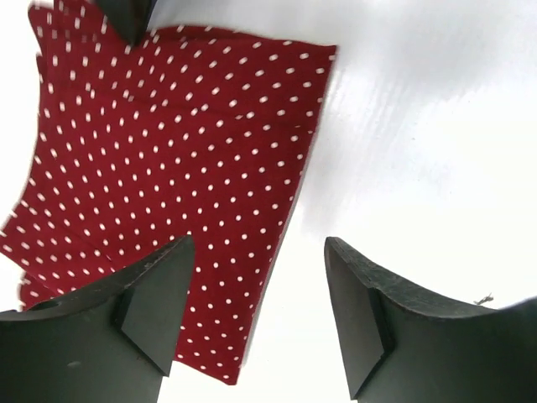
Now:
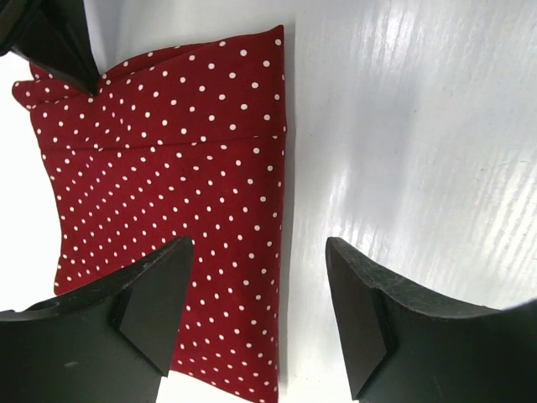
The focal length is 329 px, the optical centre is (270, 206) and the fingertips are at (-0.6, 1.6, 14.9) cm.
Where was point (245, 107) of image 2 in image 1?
[294, 100]
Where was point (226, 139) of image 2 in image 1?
[269, 121]
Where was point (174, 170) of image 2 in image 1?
[206, 137]
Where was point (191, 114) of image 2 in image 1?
[243, 92]
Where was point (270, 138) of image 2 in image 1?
[305, 132]
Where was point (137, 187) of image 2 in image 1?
[153, 145]
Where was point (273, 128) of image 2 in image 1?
[311, 124]
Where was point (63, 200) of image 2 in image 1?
[47, 141]
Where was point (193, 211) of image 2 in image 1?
[213, 180]
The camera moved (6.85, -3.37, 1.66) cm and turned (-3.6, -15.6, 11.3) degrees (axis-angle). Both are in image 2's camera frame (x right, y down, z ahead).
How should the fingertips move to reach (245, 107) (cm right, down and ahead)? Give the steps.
Same point in image 1: (294, 100)
Lens distortion: small
Without the rotation = (294, 100) rotated by (3.6, 15.6, -11.3) degrees = (364, 58)
Disparity in x = 364 - 245 = 119 px
Pixels from centre = 364 - 270 = 94 px
Depth = (focal length * move right - pixels from centre * move ahead) / disparity = (329 * 6.85 - 94 * 1.66) / 119 = (2253.65 - 156.04) / 119 = 2097.61 / 119 = 17.6 cm
Right of the camera = (x - centre x) * depth / focal length = (245 - 270) * 17.6 / 329 = -1.3 cm
Down from the camera = (y - centre y) * depth / focal length = (107 - 206) * 17.6 / 329 = -5.3 cm
Offset = (right, down, depth) - fingertips = (-1.3, -5.3, 17.6) - (-0.6, 1.6, 14.9) = (-0.7, -6.9, 2.7) cm
Between the fingers? no
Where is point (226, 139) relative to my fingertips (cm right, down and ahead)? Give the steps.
Same point in image 1: (269, 121)
Lens distortion: small
Without the rotation = (269, 121) rotated by (3.6, 15.6, -11.3) degrees = (341, 88)
Disparity in x = 341 - 226 = 115 px
Pixels from centre = 341 - 270 = 71 px
Depth = (focal length * move right - pixels from centre * move ahead) / disparity = (329 * 6.85 - 71 * 1.66) / 115 = (2253.65 - 117.86) / 115 = 2135.79 / 115 = 18.6 cm
Right of the camera = (x - centre x) * depth / focal length = (226 - 270) * 18.6 / 329 = -2.5 cm
Down from the camera = (y - centre y) * depth / focal length = (139 - 206) * 18.6 / 329 = -3.8 cm
Offset = (right, down, depth) - fingertips = (-2.5, -3.8, 18.6) - (-0.6, 1.6, 14.9) = (-1.9, -5.4, 3.7) cm
Between the fingers? no
